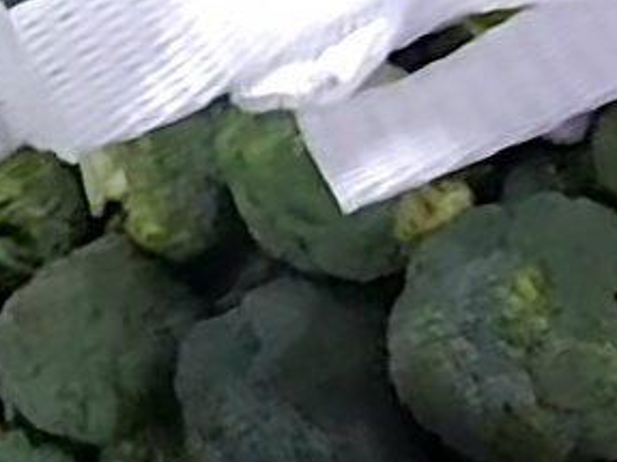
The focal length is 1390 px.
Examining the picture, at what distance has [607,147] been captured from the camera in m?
0.602

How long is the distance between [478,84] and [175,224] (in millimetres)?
190

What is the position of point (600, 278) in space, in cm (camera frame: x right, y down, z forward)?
(11.8, 1.9, 56.1)

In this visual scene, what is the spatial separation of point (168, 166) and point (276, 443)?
0.535ft

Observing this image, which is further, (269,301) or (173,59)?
(269,301)

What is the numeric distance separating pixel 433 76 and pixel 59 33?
0.515 ft

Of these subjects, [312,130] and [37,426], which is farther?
[37,426]

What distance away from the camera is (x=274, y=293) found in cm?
64.7

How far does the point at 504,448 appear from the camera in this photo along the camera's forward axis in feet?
1.892

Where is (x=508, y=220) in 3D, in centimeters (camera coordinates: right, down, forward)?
(8.4, -0.4, 58.4)

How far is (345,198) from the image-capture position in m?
0.553

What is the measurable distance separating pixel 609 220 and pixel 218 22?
18.0cm

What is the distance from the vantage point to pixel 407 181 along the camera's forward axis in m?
0.550

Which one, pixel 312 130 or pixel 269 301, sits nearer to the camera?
pixel 312 130

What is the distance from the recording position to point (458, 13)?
59.0cm

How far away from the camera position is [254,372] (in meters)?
0.616

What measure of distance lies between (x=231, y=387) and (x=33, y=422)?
11.6 centimetres

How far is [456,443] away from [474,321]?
67mm

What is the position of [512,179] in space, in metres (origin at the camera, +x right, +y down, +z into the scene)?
(0.098, -0.025, 0.668)

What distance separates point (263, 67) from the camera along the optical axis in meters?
0.548

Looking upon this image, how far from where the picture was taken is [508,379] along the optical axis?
553mm
